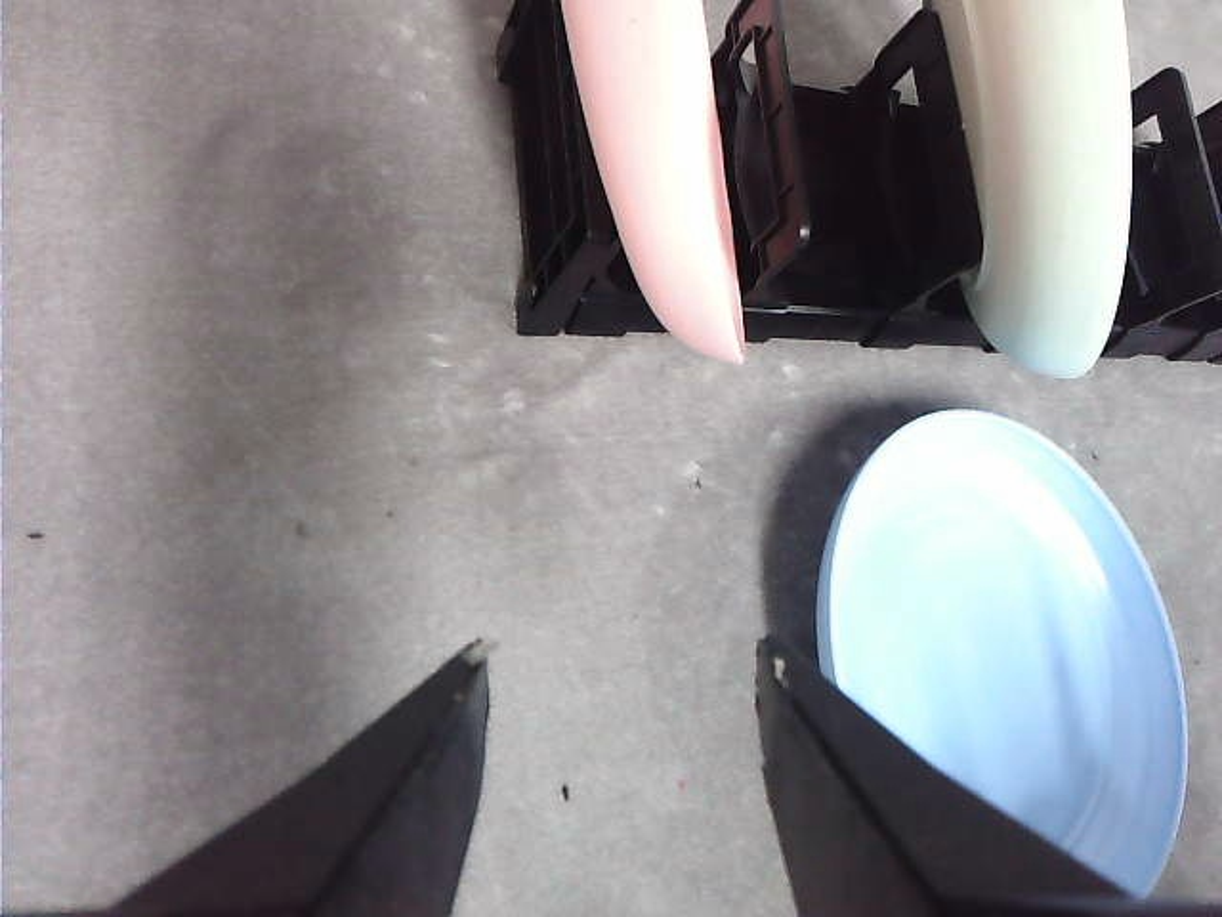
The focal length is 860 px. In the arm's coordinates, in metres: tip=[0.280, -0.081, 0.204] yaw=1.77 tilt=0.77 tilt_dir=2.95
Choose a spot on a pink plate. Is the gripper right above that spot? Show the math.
Pink plate: pixel (661, 153)
Spot straight below the gripper: (437, 726)
Offset right in the image ≈ 0.027 m
Offset up in the image ≈ 0.131 m
Image right, in the arm's axes = (cos(yaw), sin(yaw)) = (cos(1.77), sin(1.77)) = (-0.198, 0.980)
Image up, in the arm's axes = (-sin(yaw), cos(yaw)) = (-0.980, -0.198)
Move = offset right * image right + offset up * image up = 0.027 * (-0.198, 0.980) + 0.131 * (-0.980, -0.198) = (-0.134, 0.001) m
Target = tip + move = (0.280, -0.081) + (-0.134, 0.001) = (0.146, -0.080) m
Length of the move = sqrt((-0.134)^2 + 0.001^2) = 0.134 m
Lined up (within 0.02 m)? 0.134 >= 0.02, so no
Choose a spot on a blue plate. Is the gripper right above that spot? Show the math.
Blue plate: pixel (1001, 631)
Spot straight below the gripper: (437, 726)
Offset right in the image ≈ 0.239 m
Offset up in the image ≈ 0.043 m
Image right, in the arm's axes = (cos(yaw), sin(yaw)) = (cos(1.77), sin(1.77)) = (-0.198, 0.980)
Image up, in the arm's axes = (-sin(yaw), cos(yaw)) = (-0.980, -0.198)
Move = offset right * image right + offset up * image up = 0.239 * (-0.198, 0.980) + 0.043 * (-0.980, -0.198) = (-0.089, 0.226) m
Target = tip + move = (0.280, -0.081) + (-0.089, 0.226) = (0.191, 0.145) m
Length of the move = sqrt((-0.089)^2 + 0.226^2) = 0.243 m
Lined up (within 0.02 m)? 0.243 >= 0.02, so no
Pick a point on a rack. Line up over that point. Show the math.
Rack: pixel (841, 211)
Spot straight below the gripper: (437, 726)
Offset right in the image ≈ 0.156 m
Offset up in the image ≈ 0.216 m
Image right, in the arm's axes = (cos(yaw), sin(yaw)) = (cos(1.77), sin(1.77)) = (-0.198, 0.980)
Image up, in the arm's axes = (-sin(yaw), cos(yaw)) = (-0.980, -0.198)
Move = offset right * image right + offset up * image up = 0.156 * (-0.198, 0.980) + 0.216 * (-0.980, -0.198) = (-0.243, 0.110) m
Target = tip + move = (0.280, -0.081) + (-0.243, 0.110) = (0.037, 0.029) m
Length of the move = sqrt((-0.243)^2 + 0.110^2) = 0.267 m
Lined up to begin with (within 0.02 m)? 0.267 >= 0.02, so no
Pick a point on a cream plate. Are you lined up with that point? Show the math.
Cream plate: pixel (1041, 174)
Spot straight below the gripper: (437, 726)
Offset right in the image ≈ 0.145 m
Offset up in the image ≈ 0.151 m
Image right, in the arm's axes = (cos(yaw), sin(yaw)) = (cos(1.77), sin(1.77)) = (-0.198, 0.980)
Image up, in the arm's axes = (-sin(yaw), cos(yaw)) = (-0.980, -0.198)
Move = offset right * image right + offset up * image up = 0.145 * (-0.198, 0.980) + 0.151 * (-0.980, -0.198) = (-0.177, 0.112) m
Target = tip + move = (0.280, -0.081) + (-0.177, 0.112) = (0.103, 0.031) m
Length of the move = sqrt((-0.177)^2 + 0.112^2) = 0.209 m
Lined up (within 0.02 m)? 0.209 >= 0.02, so no
